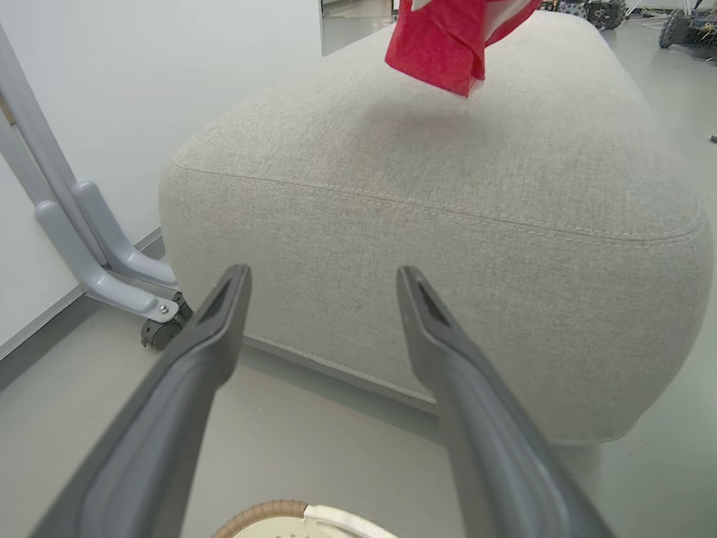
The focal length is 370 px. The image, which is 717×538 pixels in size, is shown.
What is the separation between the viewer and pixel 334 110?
42.5cm

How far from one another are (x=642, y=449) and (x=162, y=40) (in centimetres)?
107.4

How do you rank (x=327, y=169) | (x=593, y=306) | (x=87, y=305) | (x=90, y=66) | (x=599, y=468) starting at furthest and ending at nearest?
(x=87, y=305) → (x=90, y=66) → (x=599, y=468) → (x=327, y=169) → (x=593, y=306)

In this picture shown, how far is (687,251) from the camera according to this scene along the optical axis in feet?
0.951

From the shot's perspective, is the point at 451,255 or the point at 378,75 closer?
the point at 451,255

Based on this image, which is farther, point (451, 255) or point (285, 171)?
point (285, 171)

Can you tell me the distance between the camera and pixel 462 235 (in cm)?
31.5

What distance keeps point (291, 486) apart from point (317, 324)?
23.6 centimetres

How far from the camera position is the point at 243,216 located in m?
0.382

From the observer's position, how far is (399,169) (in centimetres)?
34.1

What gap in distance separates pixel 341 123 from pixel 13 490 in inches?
26.63

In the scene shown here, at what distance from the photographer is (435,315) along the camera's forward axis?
0.332 feet

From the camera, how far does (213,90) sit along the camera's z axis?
2.828 ft

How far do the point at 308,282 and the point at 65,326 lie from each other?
0.631 metres

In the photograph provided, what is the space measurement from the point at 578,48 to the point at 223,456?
0.774m

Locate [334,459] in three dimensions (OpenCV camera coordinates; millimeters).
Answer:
(-32, 266, 494)

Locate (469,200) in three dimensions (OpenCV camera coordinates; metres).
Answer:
(0.092, -0.057, 0.318)

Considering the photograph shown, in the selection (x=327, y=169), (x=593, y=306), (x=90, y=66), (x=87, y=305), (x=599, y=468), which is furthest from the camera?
(x=87, y=305)

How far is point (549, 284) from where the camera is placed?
11.90 inches

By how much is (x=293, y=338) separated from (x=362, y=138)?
0.817 feet

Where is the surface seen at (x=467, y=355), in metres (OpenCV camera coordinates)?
(0.025, 0.020, 0.087)

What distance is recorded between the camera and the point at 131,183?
0.706 metres

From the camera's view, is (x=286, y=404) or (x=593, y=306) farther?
(x=286, y=404)
